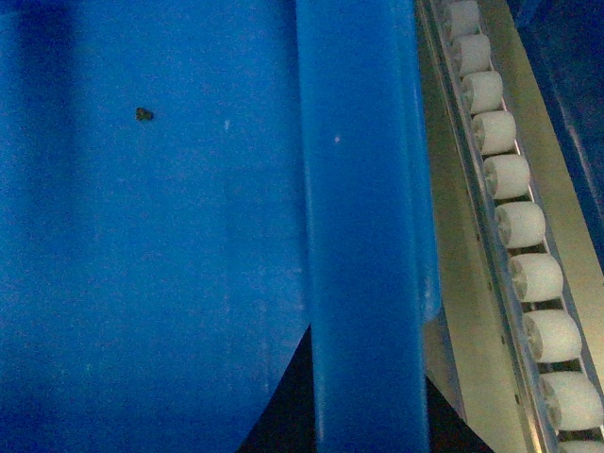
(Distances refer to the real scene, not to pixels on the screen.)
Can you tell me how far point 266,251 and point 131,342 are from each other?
0.095m

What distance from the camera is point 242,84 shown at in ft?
0.774

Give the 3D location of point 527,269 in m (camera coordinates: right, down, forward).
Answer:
(0.136, 0.022, 0.233)

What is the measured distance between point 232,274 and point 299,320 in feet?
0.155

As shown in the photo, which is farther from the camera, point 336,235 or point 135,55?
point 135,55

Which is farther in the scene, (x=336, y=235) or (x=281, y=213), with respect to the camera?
(x=281, y=213)

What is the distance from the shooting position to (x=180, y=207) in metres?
0.229

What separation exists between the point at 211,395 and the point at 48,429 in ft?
0.338

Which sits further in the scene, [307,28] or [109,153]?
[109,153]

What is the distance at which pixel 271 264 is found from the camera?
220 millimetres

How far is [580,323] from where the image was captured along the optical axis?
0.767ft

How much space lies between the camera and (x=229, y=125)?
23.3cm

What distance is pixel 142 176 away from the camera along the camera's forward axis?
9.21 inches

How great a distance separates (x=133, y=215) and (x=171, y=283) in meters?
0.049

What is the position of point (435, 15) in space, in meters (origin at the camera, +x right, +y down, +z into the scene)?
(0.100, -0.172, 0.295)

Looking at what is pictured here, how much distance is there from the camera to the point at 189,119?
0.775 ft

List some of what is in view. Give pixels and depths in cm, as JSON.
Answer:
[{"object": "roller rail", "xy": [528, 235], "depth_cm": 24.3}]

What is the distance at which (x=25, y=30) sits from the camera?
0.260 meters
